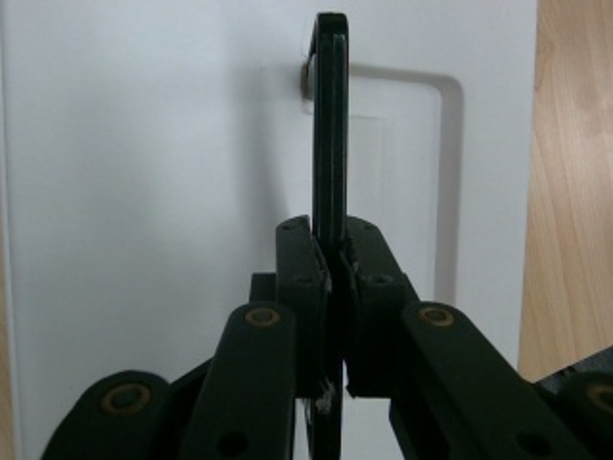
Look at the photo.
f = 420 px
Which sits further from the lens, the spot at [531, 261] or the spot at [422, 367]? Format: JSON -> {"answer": "spot at [531, 261]"}
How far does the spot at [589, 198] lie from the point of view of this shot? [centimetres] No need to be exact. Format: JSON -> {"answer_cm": 26}
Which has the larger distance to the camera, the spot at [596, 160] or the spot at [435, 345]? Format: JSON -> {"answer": "spot at [596, 160]"}
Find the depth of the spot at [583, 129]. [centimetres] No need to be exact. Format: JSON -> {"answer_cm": 25}
